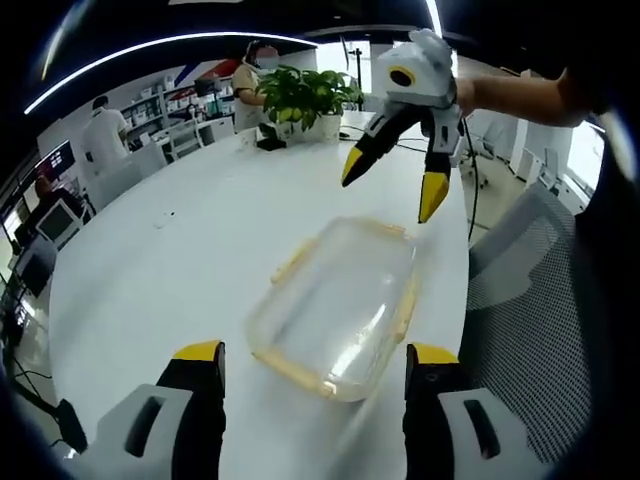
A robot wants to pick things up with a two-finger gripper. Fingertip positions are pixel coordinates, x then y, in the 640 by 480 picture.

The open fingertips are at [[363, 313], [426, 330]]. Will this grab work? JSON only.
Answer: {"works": true}

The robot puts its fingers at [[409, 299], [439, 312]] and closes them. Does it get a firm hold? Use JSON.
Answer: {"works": false, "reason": "finger_hits_object"}

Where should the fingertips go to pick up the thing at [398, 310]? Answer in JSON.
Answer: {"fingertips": [[376, 317], [414, 328]]}

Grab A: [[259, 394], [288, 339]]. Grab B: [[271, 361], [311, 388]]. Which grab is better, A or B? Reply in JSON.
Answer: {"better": "A", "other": "too_narrow"}

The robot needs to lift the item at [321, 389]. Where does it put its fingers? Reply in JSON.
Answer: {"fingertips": [[285, 394], [306, 362]]}

